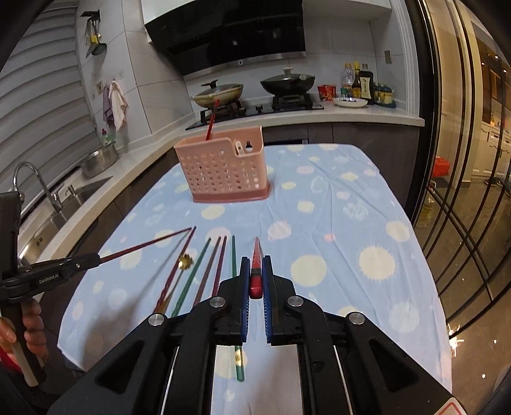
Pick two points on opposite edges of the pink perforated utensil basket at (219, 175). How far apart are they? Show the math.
Real size ≈ 15.9 cm
Opposite edges: (218, 132), (226, 202)
Size in the image = √((226 - 218)² + (202 - 132)²) = 70 px
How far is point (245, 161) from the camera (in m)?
0.378
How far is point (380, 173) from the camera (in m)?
0.910
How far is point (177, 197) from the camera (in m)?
0.502
